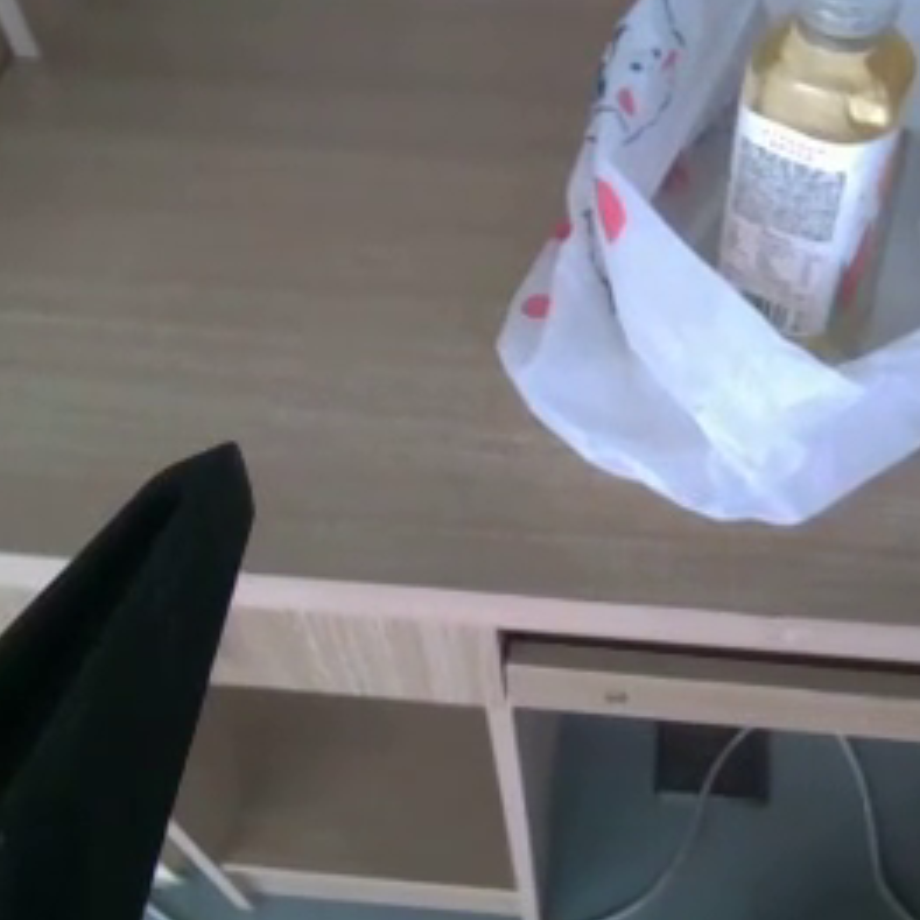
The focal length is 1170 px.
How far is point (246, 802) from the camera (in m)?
1.001
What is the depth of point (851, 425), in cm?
43.4
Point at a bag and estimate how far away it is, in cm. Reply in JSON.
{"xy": [690, 400], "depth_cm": 43.4}
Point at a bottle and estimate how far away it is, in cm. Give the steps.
Position in the image: (837, 64)
Edge pixels: (735, 126), (896, 158)
Size in the image = √((896 - 735)² + (158 - 126)²) = 164 px
Real size ≈ 6.2 cm
Depth = focal length · real size / size in the image = 1170 · 6.2 / 164 = 44.2 cm
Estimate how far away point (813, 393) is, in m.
0.406
